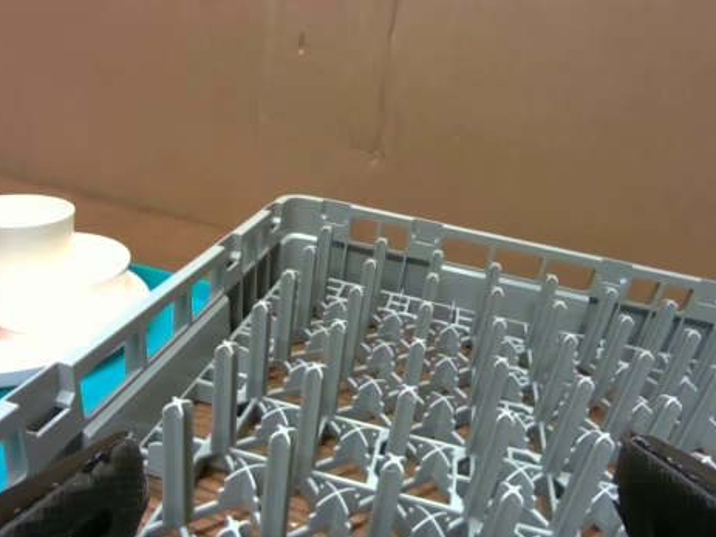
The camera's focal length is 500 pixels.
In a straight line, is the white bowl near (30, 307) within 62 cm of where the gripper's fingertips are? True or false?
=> True
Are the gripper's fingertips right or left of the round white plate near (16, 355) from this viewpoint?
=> Right
